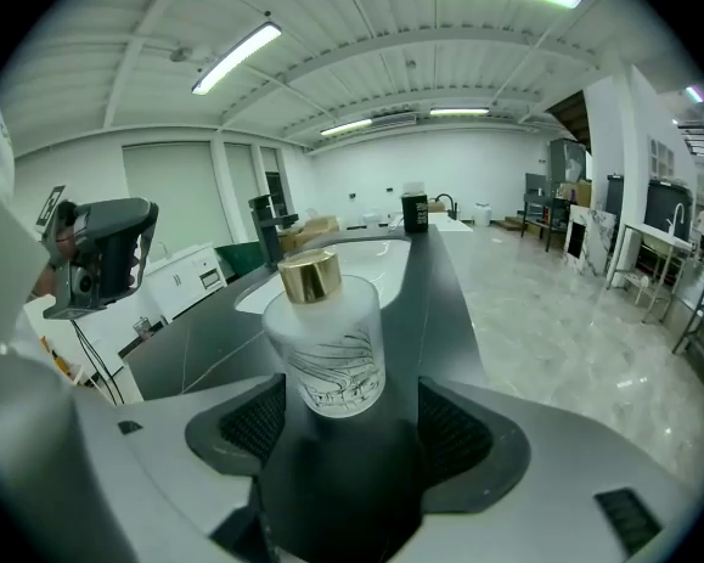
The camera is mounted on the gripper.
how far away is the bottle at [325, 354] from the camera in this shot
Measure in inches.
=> Looks like 3.5 in.
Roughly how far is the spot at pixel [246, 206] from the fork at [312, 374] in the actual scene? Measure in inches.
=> I can't tell, because I don't see any fork.
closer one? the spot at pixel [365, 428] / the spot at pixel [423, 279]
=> Going with the spot at pixel [365, 428].
